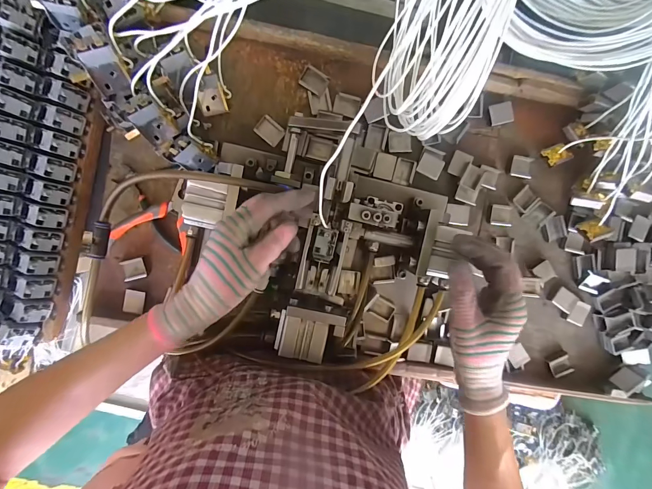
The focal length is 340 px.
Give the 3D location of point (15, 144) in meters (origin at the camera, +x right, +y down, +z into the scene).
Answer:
(-0.347, -0.113, 0.376)

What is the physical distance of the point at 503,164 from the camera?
459mm

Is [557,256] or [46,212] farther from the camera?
[557,256]

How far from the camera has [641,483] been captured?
1.40 m

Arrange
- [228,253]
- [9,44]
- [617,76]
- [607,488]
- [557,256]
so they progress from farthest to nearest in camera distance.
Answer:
[607,488] > [557,256] > [617,76] > [9,44] > [228,253]

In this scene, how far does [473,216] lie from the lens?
18.12 inches

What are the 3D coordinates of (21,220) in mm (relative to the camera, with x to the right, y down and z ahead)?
(-352, -28, 389)

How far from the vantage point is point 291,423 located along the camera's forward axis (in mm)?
280

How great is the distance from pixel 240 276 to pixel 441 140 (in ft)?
1.07

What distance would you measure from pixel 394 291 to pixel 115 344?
0.33 meters

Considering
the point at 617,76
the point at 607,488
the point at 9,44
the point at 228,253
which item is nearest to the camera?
the point at 228,253

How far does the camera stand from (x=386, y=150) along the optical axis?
0.44 metres

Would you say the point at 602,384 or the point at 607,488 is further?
the point at 607,488

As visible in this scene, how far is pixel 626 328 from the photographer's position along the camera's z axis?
1.558ft

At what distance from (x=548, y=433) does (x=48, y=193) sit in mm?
1538

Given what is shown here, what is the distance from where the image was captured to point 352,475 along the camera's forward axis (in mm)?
253

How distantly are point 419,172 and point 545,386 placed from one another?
1.169ft

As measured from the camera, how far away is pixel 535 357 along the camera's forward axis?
49.0 centimetres

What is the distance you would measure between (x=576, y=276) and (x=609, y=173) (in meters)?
0.14

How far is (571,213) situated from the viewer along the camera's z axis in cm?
46.9

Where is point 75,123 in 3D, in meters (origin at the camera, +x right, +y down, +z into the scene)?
(-0.289, -0.140, 0.389)

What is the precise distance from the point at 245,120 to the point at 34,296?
1.064ft

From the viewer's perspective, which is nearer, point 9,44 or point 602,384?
point 9,44
